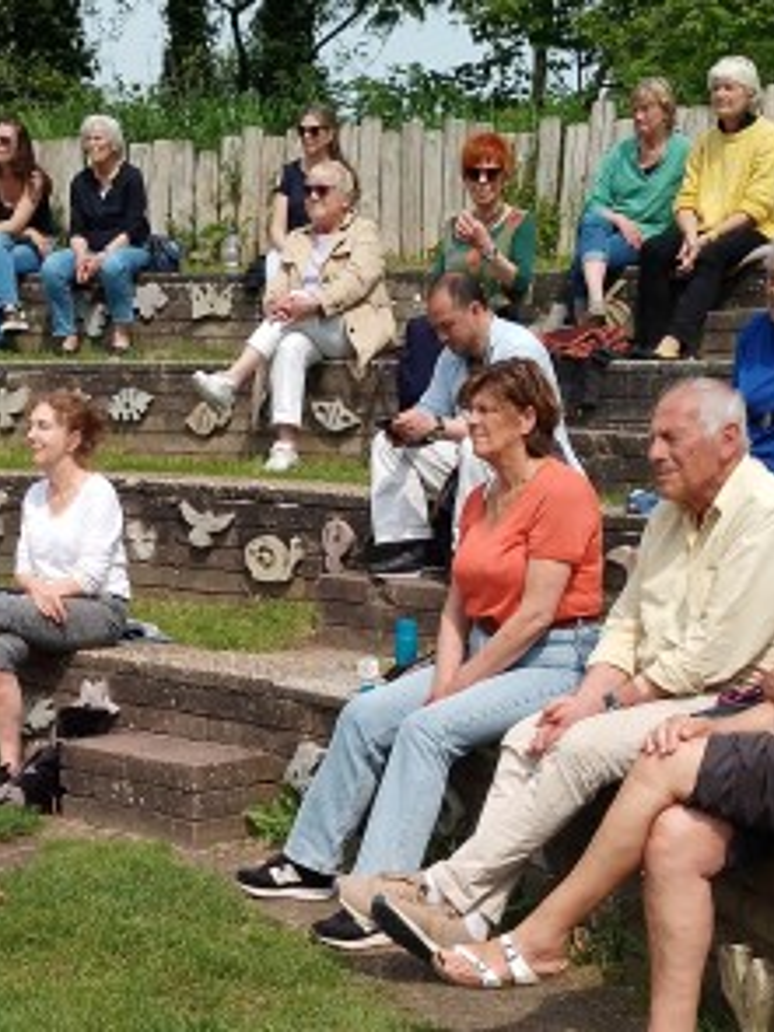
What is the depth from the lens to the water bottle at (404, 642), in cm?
683.6
